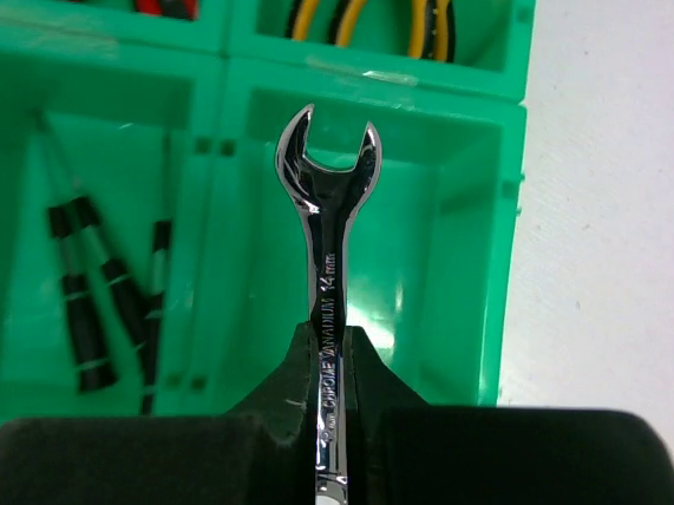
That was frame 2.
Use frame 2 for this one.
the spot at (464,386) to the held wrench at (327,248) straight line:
101 millimeters
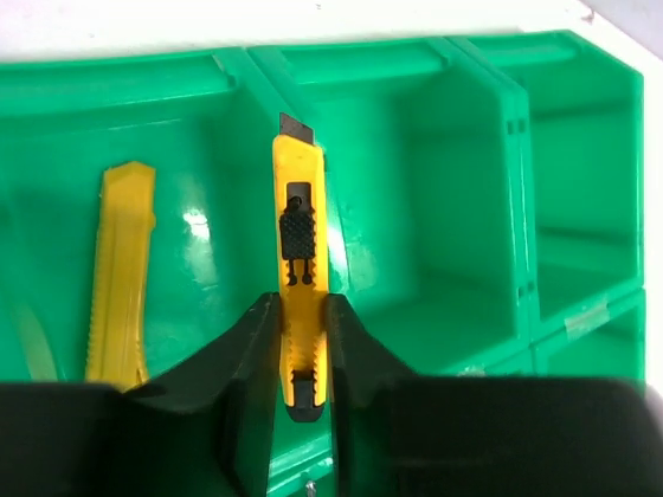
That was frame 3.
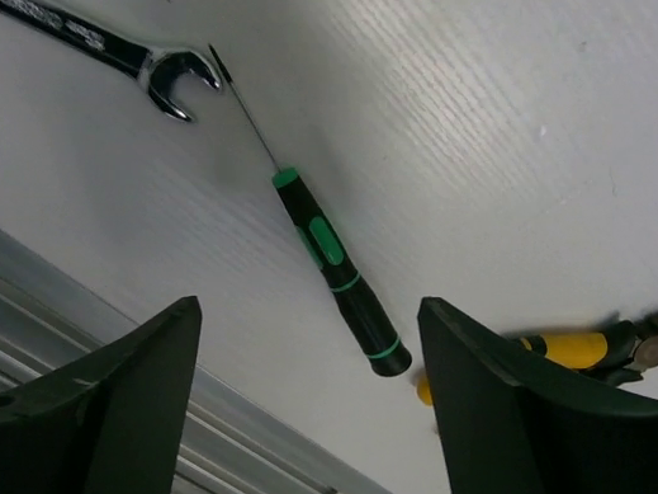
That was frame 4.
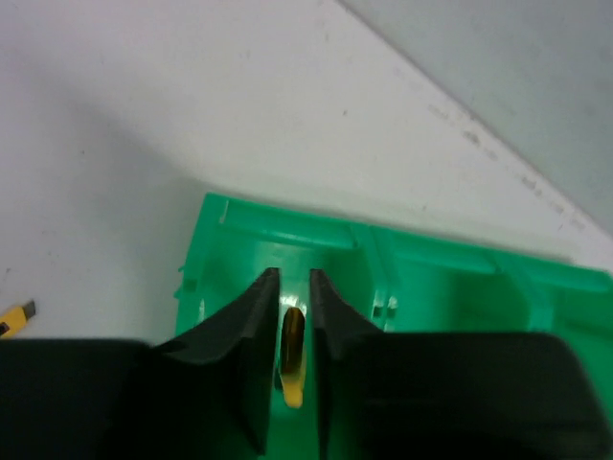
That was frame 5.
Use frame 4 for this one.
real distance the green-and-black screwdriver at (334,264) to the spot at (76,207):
99 millimeters
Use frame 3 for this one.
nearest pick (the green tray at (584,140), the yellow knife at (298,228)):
The yellow knife
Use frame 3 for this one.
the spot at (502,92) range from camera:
229 millimeters
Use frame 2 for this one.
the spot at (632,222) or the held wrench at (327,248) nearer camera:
The held wrench at (327,248)
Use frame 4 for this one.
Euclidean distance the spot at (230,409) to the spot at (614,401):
196 millimeters
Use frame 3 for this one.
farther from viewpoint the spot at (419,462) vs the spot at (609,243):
The spot at (609,243)
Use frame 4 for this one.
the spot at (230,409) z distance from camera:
238 millimeters
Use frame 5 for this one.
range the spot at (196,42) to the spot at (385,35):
147 millimeters
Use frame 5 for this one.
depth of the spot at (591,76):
233 millimeters
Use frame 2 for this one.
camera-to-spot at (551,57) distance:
275 millimeters
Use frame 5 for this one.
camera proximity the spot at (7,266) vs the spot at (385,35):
The spot at (7,266)
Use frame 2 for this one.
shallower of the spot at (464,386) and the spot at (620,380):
The spot at (464,386)
